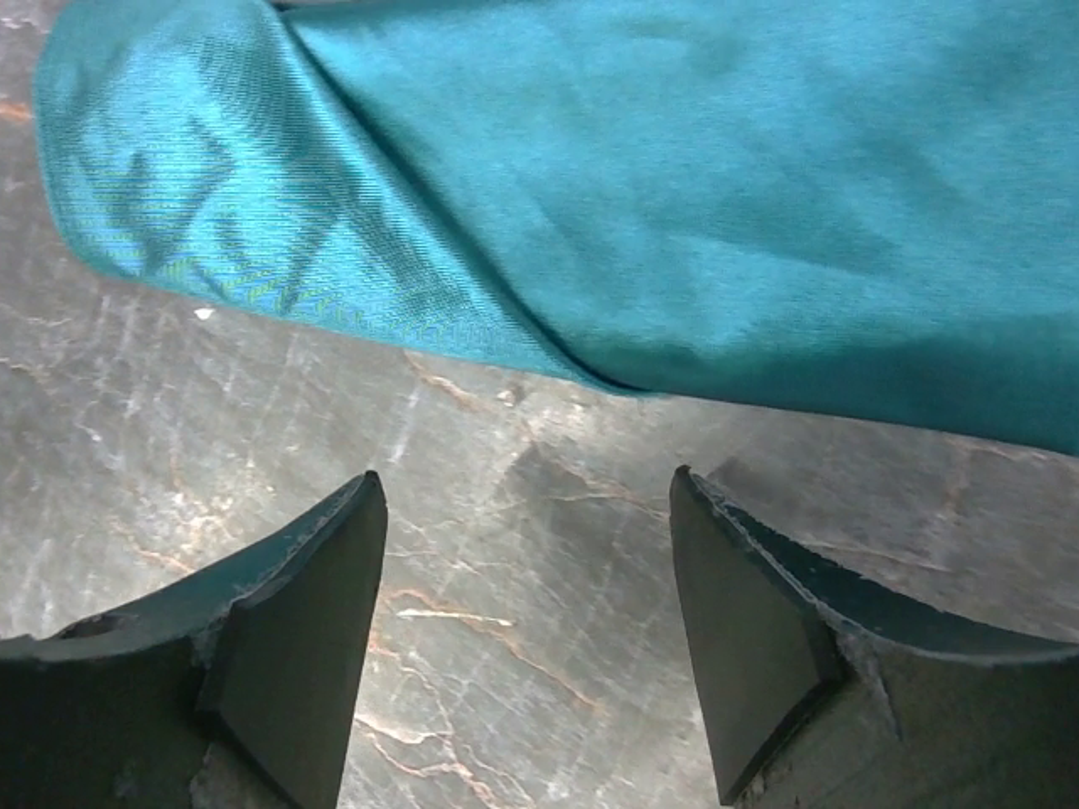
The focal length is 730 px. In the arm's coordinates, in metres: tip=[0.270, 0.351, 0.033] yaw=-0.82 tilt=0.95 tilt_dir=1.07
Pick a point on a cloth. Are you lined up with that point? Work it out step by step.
Cloth: pixel (778, 203)
Where the gripper would land, going straight down: (570, 478)
Error right in the image ≈ 0.048 m
Error up in the image ≈ 0.055 m
Image right, in the arm's axes = (cos(yaw), sin(yaw)) = (cos(-0.82), sin(-0.82)) = (0.682, -0.731)
Image up, in the arm's axes = (-sin(yaw), cos(yaw)) = (0.731, 0.682)
Move = error right × image right + error up × image up = 0.048 × (0.682, -0.731) + 0.055 × (0.731, 0.682) = (0.073, 0.002) m
Target = tip + move = (0.270, 0.351) + (0.073, 0.002) = (0.343, 0.353) m
Distance to move = √(0.073² + 0.002²) = 0.073 m
Lined up (within 0.02 m)? 0.073 ≥ 0.02, so no
